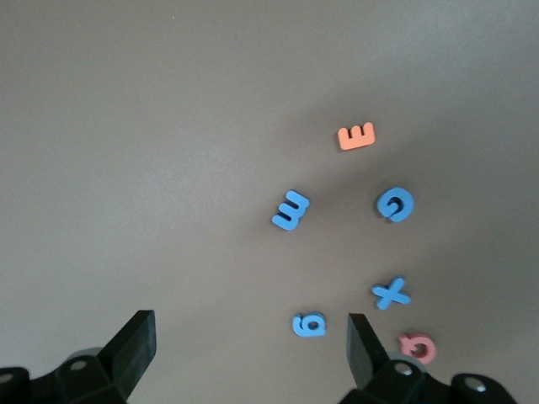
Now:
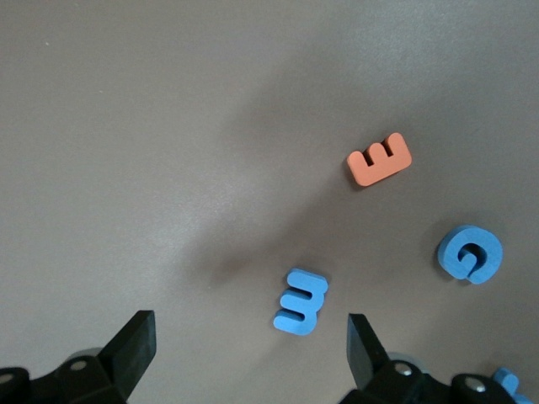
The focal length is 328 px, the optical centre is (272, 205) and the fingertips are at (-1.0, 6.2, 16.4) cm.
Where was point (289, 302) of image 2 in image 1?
[284, 209]
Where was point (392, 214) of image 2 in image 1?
[357, 170]
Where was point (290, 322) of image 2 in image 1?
[282, 220]
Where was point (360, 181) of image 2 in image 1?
[342, 146]
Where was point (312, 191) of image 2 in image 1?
[313, 146]
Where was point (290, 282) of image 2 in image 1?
[287, 196]
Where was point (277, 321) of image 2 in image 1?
[274, 218]
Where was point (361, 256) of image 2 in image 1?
[333, 192]
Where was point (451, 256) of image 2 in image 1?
[384, 203]
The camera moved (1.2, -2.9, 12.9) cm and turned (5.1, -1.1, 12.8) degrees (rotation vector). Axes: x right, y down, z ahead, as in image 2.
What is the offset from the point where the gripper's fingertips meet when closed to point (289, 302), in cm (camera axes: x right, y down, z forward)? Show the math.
In image 1: (284, 209)
Lens distortion: small
Corrected for the turn = (284, 209) rotated by (-5.1, 1.1, -12.8) degrees = (294, 235)
Shift in y = 235 − 302 = -67 px
Pixels from centre = 235 − 205 = 30 px
Depth = (focal length × move down − pixels from centre × move ahead) / shift = (328 × (-2.9) − 30 × 12.9) / (-67) = (-951.2 − 387) / (-67) = -1338.2 / (-67) = 20.0 cm
Right of the camera = (x − centre x) × depth / focal length = (289 − 272) × 20.0 / 328 = 1.0 cm
Down from the camera = (y − centre y) × depth / focal length = (302 − 205) × 20.0 / 328 = 5.9 cm
From the fingertips = (right, down, depth) − fingertips = (1.0, 5.9, 20.0) − (-1.0, 6.2, 16.4) = (2.0, -0.3, 3.6) cm
Would the fingertips close on that exact spot? no
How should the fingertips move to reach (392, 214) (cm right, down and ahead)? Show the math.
In image 1: (357, 170)
Lens distortion: small
Corrected for the turn = (357, 170) rotated by (-5.1, 1.1, -12.8) degrees = (356, 180)
Shift in x = 356 − 392 = -36 px
Pixels from centre = 356 − 272 = 84 px
Depth = (focal length × move right − pixels from centre × move ahead) / shift = (328 × 1.2 − 84 × 12.9) / (-36) = (393.6 − 1083.6) / (-36) = -690 / (-36) = 19.2 cm
Right of the camera = (x − centre x) × depth / focal length = (392 − 272) × 19.2 / 328 = 7.0 cm
Down from the camera = (y − centre y) × depth / focal length = (214 − 205) × 19.2 / 328 = 0.5 cm
From the fingertips = (right, down, depth) − fingertips = (7.0, 0.5, 19.2) − (-1.0, 6.2, 16.4) = (8.0, -5.7, 2.8) cm
Would the fingertips close on that exact spot? no
